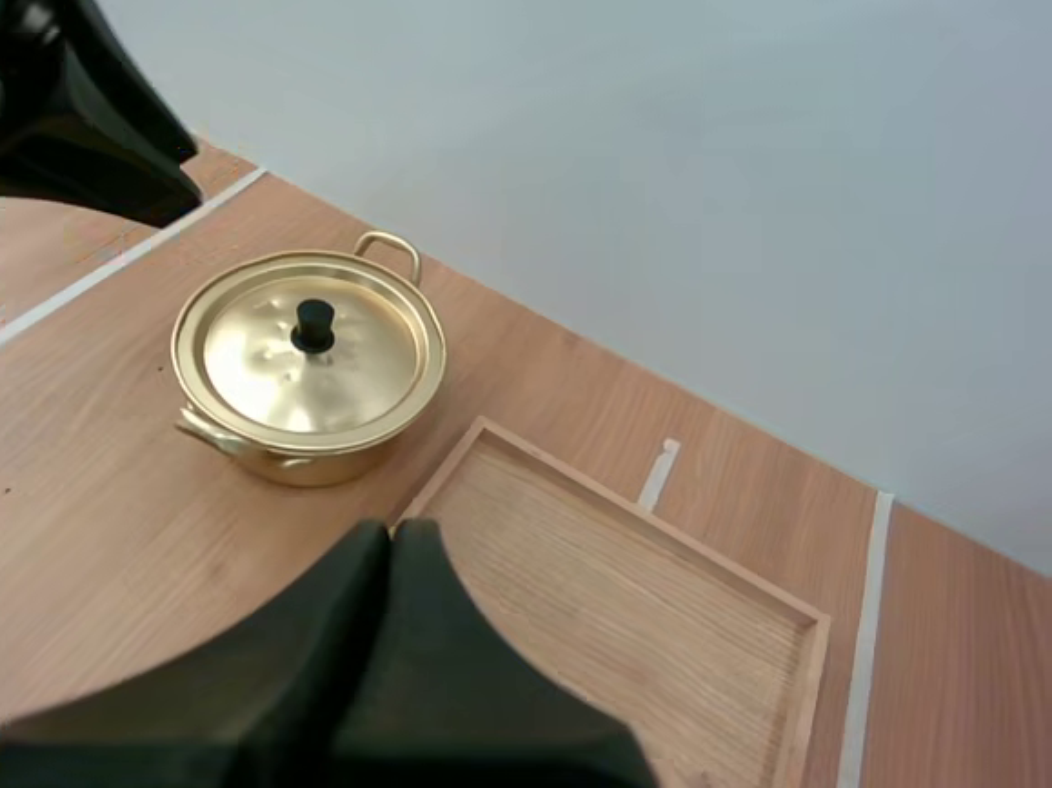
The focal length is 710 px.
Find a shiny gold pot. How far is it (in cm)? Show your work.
Position in the image: (307, 353)
Edge pixels: (187, 398), (443, 335)
Span in the image = sqrt((443 - 187)**2 + (398 - 335)**2) = 264 px
Physical span ~ 16.2 cm
Depth = focal length * physical span / span in the image = 710 * 16.2 / 264 = 43.6 cm
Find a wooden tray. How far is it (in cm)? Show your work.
Position in the image: (662, 632)
Edge pixels: (411, 506), (808, 736)
Span in the image = sqrt((808 - 411)**2 + (736 - 506)**2) = 459 px
Physical span ~ 25.8 cm
Depth = focal length * physical span / span in the image = 710 * 25.8 / 459 = 39.9 cm
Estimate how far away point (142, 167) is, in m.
0.225
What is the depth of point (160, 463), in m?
0.449
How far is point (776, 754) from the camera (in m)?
0.390
